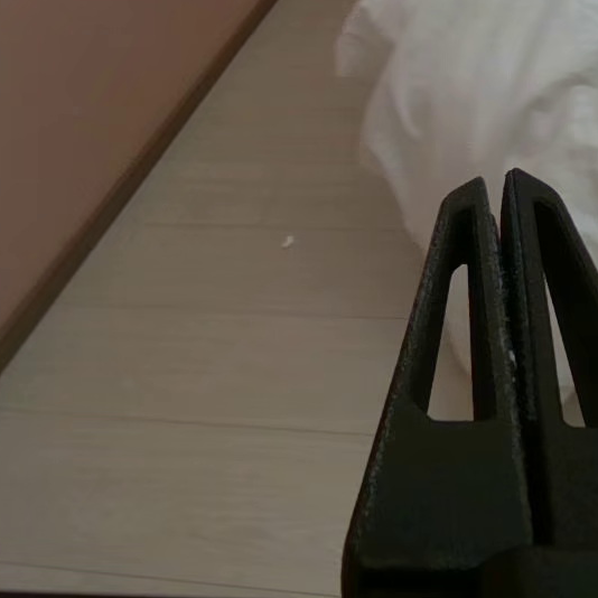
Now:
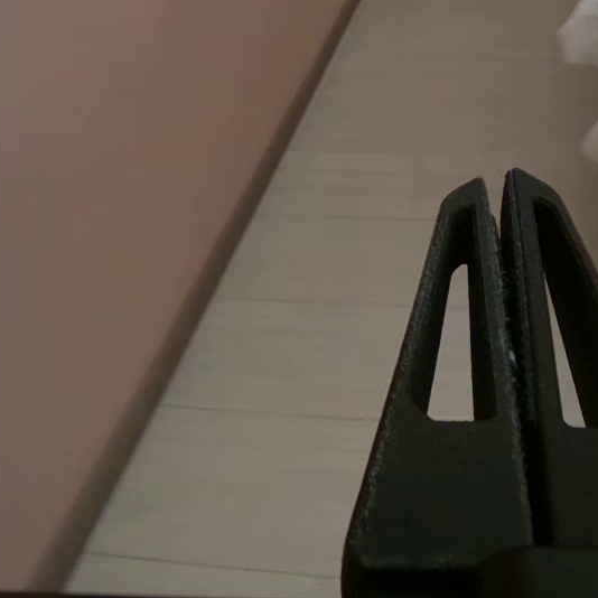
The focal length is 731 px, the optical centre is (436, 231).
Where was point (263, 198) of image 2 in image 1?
[127, 206]
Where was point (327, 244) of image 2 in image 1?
[175, 251]
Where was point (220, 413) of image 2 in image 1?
[32, 415]
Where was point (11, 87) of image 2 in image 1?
out of view
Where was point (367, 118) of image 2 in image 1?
[245, 127]
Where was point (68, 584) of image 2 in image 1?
out of view
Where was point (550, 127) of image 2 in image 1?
hidden
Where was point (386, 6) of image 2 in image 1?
[293, 15]
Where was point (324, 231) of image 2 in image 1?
[176, 238]
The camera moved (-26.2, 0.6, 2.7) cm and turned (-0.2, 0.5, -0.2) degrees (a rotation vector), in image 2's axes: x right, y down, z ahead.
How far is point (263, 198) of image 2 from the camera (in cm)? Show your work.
In image 1: (127, 206)
Lens distortion: small
With the camera's turn undone = (127, 206) rotated by (0.2, -0.5, 0.2) degrees = (120, 202)
Shift in x = 120 - 263 = -143 px
Pixels from centre = 120 - 436 = -316 px
Depth = (focal length × move right - pixels from centre × move ahead) / shift = (731 × (-26.2) - (-316) × 2.7) / (-143) = (-19152.2 - (-853.2)) / (-143) = -18299 / (-143) = 128.0 cm
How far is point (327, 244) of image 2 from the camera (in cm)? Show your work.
In image 1: (175, 251)
Lens distortion: small
With the camera's turn undone = (175, 251) rotated by (0.2, -0.5, 0.2) degrees = (168, 248)
Shift in x = 168 - 327 = -159 px
Pixels from centre = 168 - 436 = -268 px
Depth = (focal length × move right - pixels from centre × move ahead) / shift = (731 × (-26.2) - (-268) × 2.7) / (-159) = (-19152.2 - (-723.6)) / (-159) = -18428.6 / (-159) = 115.9 cm
